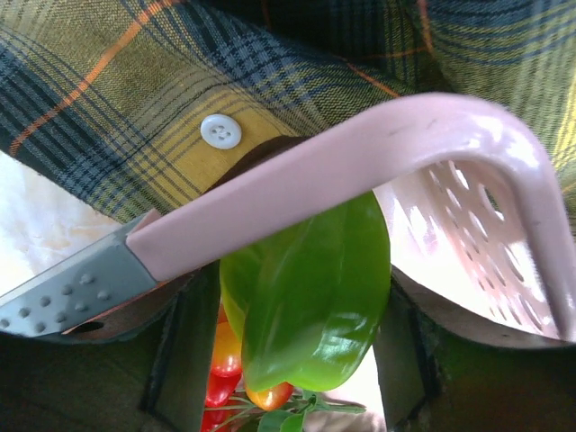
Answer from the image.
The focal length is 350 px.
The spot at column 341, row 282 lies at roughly 0.102 meters from the camera.
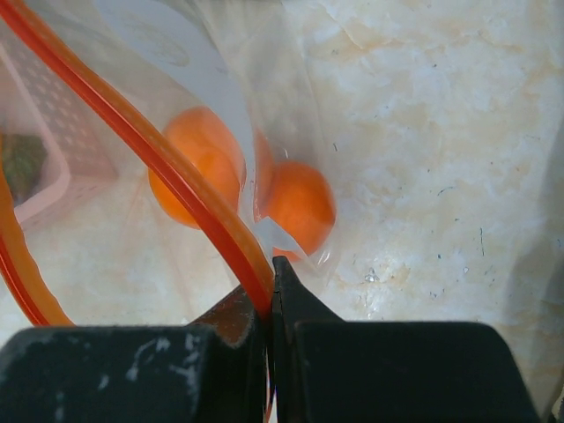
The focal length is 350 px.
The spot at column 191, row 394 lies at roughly 0.030 meters from the camera.
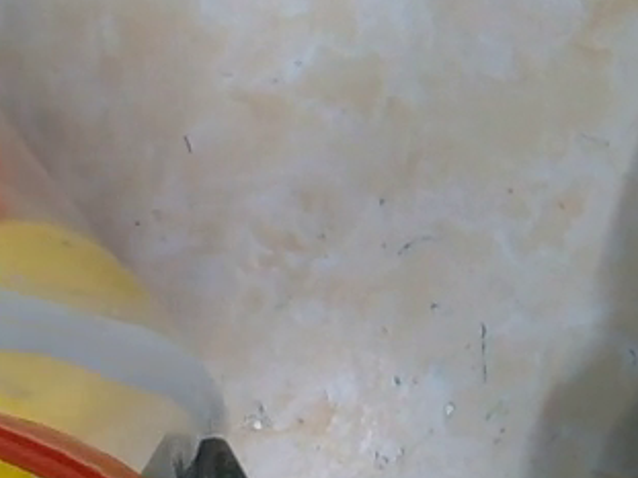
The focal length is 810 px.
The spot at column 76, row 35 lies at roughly 0.326 meters from the camera.
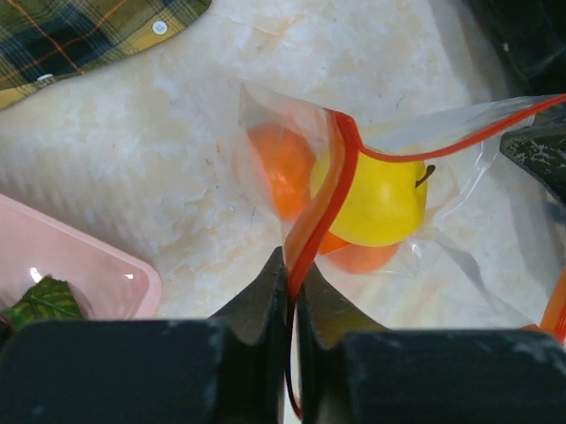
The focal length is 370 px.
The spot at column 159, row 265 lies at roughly 0.328 meters from the camera.
